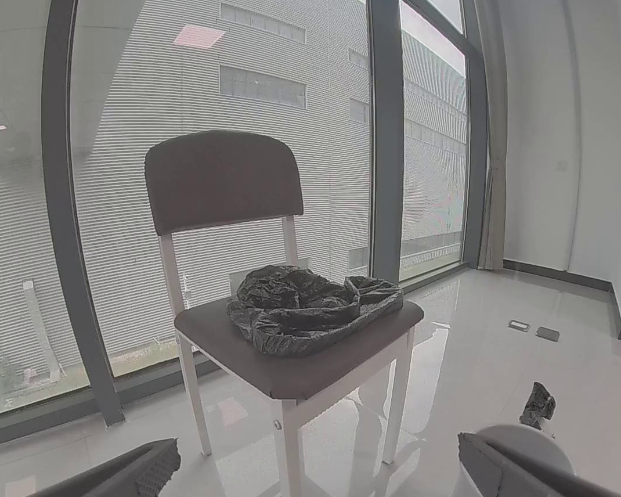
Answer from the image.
As far as I can tell, the point at (x=447, y=414) is 81.8 cm from the camera.
As far as I can tell, the point at (x=347, y=111) is 152.7 cm from the camera.
As far as I can tell, the point at (x=193, y=438) is 72.2 cm from the camera.
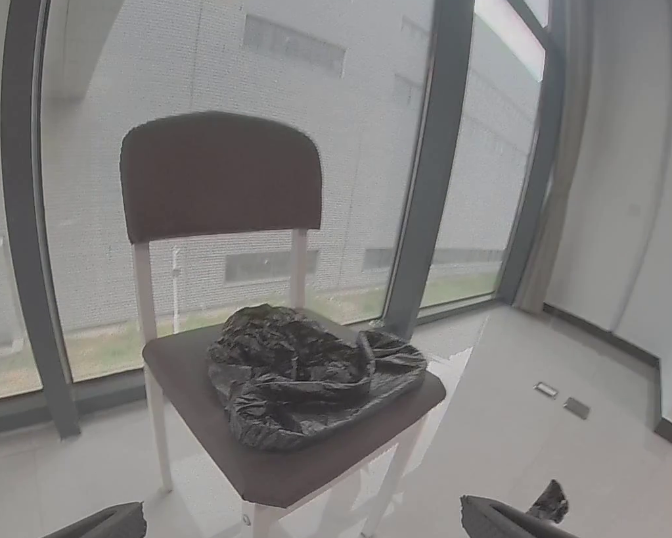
As far as I can tell, the point at (x=222, y=352) is 44.3 cm from the camera.
As far as I can tell, the point at (x=80, y=166) is 72.7 cm from the camera.
As far as I can tell, the point at (x=44, y=236) is 67.6 cm from the camera.
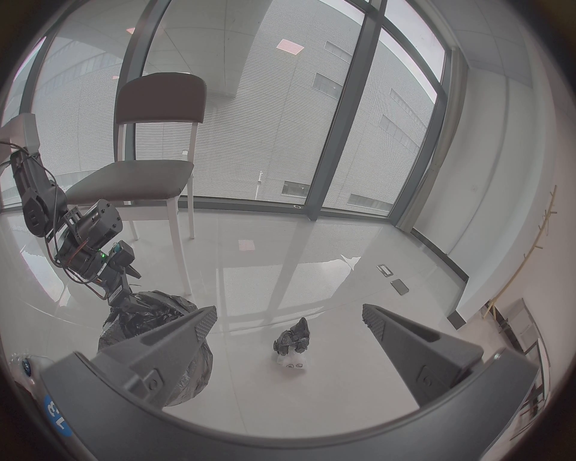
As far as I can tell, the point at (x=232, y=167) is 106.6 cm from the camera.
As far as I can tell, the point at (x=175, y=217) is 36.6 cm from the camera.
As far as I can tell, the point at (x=241, y=154) is 103.6 cm from the camera.
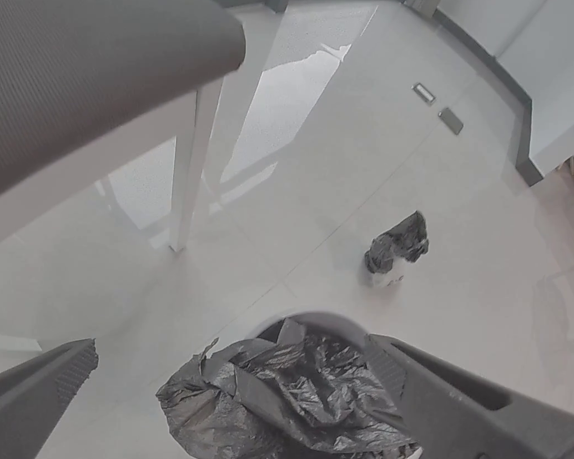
As far as I can tell, the point at (x=12, y=292) is 36.6 cm from the camera.
As far as I can tell, the point at (x=3, y=67) is 8.5 cm from the camera.
As far as I can tell, the point at (x=14, y=182) is 9.4 cm from the camera.
